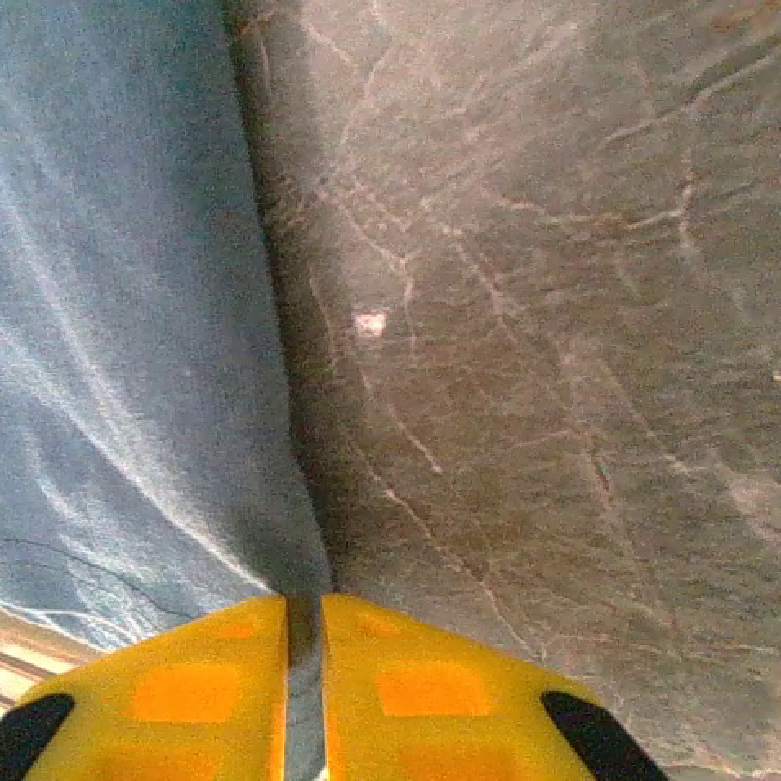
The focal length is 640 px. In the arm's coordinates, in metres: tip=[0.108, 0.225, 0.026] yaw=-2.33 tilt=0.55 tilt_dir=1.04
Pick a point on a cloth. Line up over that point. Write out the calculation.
Cloth: at (25, 303)
Going straight down, the gripper lands at: (351, 557)
Offset right in the picture ≈ -0.062 m
Offset up in the picture ≈ 0.033 m
Picture right, in the arm's axes = (cos(yaw), sin(yaw)) = (cos(-2.33), sin(-2.33)) = (-0.688, -0.725)
Picture up, in the arm's axes = (-sin(yaw), cos(yaw)) = (0.725, -0.688)
Move = offset right * picture right + offset up * picture up = -0.062 * (-0.688, -0.725) + 0.033 * (0.725, -0.688) = (0.067, 0.022) m
Goal = tip + move = (0.108, 0.225) + (0.067, 0.022) = (0.175, 0.247) m
Distance to move = sqrt(0.067^2 + 0.022^2) = 0.071 m
Lined up already (within 0.02 m)? 0.071 >= 0.02, so no
